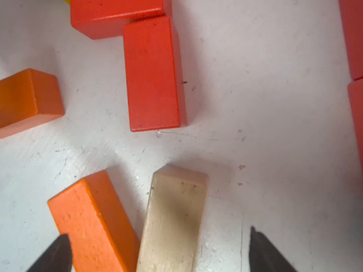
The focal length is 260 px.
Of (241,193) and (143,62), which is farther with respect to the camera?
(241,193)

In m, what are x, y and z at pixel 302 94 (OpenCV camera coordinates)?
(0.071, -0.024, 0.157)

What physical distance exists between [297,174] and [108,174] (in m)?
0.119

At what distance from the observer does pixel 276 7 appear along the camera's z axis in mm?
157

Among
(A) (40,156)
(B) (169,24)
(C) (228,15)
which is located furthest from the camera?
(A) (40,156)

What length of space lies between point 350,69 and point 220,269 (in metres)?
0.133

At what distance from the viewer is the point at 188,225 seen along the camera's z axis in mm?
142

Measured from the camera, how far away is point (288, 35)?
0.514 feet

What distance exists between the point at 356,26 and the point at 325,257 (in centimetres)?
11.9

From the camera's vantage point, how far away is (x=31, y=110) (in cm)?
15.6

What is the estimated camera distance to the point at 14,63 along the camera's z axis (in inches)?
7.40

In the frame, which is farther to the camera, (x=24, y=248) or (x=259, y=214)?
(x=24, y=248)

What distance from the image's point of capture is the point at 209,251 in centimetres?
17.1

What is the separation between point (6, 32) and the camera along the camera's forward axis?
18.9 centimetres

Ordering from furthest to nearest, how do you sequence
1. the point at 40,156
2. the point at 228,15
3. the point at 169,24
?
the point at 40,156, the point at 228,15, the point at 169,24

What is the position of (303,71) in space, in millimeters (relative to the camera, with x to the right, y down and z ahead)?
(72, -36, 157)

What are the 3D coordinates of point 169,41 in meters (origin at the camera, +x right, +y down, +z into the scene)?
(-0.007, -0.050, 0.140)

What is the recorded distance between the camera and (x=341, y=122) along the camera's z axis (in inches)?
6.10

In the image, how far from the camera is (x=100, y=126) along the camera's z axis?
17.8cm

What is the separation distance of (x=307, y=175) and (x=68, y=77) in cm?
16.9

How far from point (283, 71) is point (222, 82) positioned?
3.6 centimetres

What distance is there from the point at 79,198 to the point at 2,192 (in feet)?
0.281

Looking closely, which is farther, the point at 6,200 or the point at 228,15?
the point at 6,200
